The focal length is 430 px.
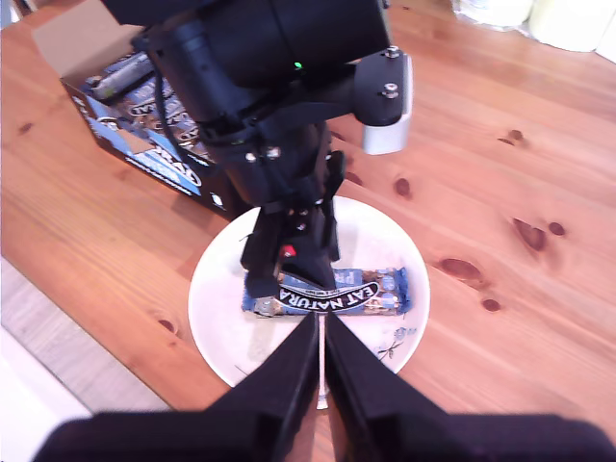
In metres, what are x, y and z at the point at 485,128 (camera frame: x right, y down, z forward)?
(0.196, -0.120, 0.500)

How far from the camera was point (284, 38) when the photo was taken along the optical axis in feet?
0.604

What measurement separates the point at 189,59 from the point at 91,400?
285mm

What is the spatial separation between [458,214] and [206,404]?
0.288m

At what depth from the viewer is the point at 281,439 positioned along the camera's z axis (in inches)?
2.80

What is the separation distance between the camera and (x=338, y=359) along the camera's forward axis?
0.099 m

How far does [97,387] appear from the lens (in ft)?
1.159

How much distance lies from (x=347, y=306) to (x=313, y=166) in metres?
0.149

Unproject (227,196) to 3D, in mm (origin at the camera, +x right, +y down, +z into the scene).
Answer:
(-80, -34, 400)

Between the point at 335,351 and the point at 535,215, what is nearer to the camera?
the point at 335,351

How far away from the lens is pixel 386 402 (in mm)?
81

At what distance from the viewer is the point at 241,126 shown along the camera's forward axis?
0.220m

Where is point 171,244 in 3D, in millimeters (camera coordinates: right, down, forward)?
(-141, 11, 430)

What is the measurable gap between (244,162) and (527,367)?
271 millimetres

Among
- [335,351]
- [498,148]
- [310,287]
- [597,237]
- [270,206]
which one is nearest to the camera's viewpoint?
[335,351]

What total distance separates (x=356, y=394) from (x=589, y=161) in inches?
19.03

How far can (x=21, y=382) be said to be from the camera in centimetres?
34.7

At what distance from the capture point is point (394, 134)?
0.218 metres

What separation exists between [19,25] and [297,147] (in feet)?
2.402

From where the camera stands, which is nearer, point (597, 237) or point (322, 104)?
point (322, 104)

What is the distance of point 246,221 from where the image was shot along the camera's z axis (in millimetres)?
398

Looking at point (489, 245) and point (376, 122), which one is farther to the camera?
point (489, 245)

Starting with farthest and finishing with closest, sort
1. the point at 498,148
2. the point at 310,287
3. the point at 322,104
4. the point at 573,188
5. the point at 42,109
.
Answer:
the point at 42,109
the point at 498,148
the point at 573,188
the point at 310,287
the point at 322,104
